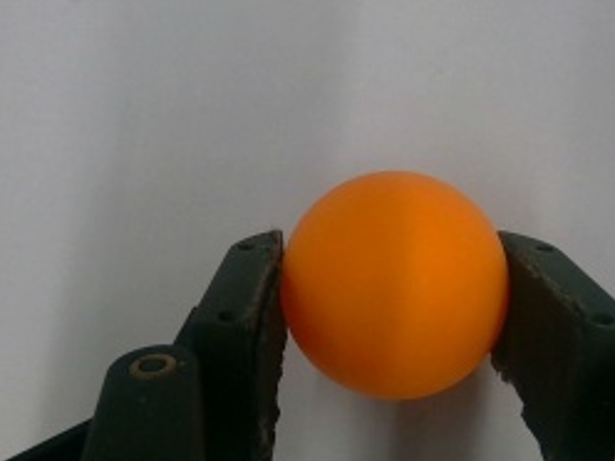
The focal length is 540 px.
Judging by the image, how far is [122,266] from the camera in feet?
0.48

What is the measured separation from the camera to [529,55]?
12.8cm

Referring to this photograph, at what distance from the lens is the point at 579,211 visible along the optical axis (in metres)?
0.12

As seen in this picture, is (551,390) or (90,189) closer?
(551,390)

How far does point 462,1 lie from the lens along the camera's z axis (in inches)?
5.25

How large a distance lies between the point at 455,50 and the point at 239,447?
10.6 centimetres

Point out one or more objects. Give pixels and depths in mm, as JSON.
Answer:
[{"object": "white worktop", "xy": [3, 130], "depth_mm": 160}, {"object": "small round orange ball", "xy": [398, 283], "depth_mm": 72}]

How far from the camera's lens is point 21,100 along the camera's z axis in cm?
16.0

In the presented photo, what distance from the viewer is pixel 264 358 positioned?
0.08 m

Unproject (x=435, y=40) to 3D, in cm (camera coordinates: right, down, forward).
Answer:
(3.2, -4.7, 13.4)

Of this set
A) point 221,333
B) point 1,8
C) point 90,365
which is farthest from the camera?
point 1,8

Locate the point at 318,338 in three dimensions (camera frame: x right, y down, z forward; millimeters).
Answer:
(2, 16, 79)

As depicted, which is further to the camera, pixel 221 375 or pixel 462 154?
pixel 462 154

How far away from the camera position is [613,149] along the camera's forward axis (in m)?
0.12

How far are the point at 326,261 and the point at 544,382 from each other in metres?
0.04

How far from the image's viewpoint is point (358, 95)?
13.7 centimetres

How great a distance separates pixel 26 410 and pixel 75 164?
0.07 meters

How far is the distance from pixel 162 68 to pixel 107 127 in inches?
0.88
